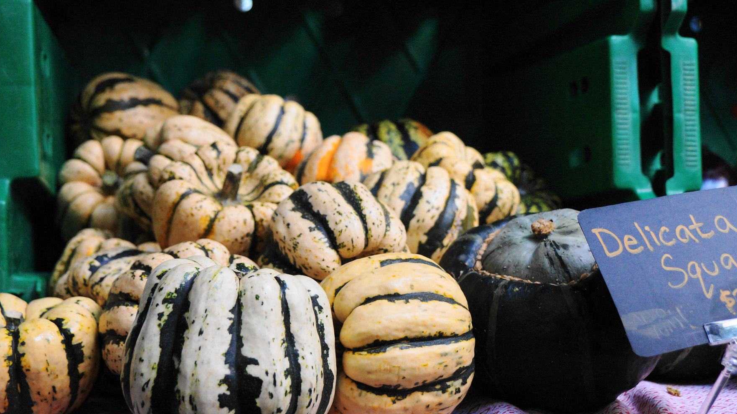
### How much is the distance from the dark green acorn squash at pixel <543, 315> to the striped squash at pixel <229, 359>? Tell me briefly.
19.7 centimetres

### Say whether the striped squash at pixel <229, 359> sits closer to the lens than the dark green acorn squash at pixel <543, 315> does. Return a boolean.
True

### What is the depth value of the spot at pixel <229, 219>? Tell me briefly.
55.9 centimetres or so.

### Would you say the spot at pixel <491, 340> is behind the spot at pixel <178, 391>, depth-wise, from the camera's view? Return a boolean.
True

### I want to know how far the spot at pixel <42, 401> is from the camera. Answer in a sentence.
It's about 43.2 centimetres away.

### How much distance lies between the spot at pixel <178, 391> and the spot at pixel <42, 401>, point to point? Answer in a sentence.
They're about 15.2 centimetres apart.

